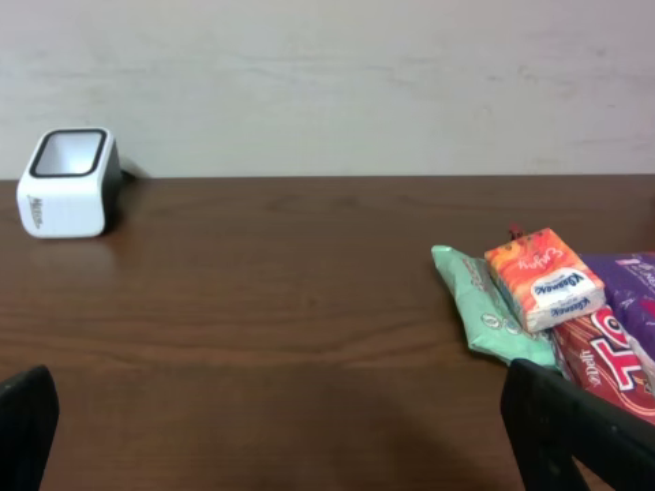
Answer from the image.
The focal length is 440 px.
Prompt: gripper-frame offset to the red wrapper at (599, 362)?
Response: 20.8 cm to the right, 11.4 cm down, 15.3 cm forward

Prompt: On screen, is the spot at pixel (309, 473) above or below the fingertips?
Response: below

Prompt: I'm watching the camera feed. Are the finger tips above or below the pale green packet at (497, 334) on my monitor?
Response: below

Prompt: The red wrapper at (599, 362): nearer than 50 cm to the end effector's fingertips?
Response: yes

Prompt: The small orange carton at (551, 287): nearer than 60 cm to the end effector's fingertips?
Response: yes

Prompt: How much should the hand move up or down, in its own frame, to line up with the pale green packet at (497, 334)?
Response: 11.7 cm down

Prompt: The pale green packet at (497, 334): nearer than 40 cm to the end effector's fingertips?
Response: yes

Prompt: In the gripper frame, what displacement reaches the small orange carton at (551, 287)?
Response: 19.3 cm to the right, 8.4 cm down, 19.6 cm forward

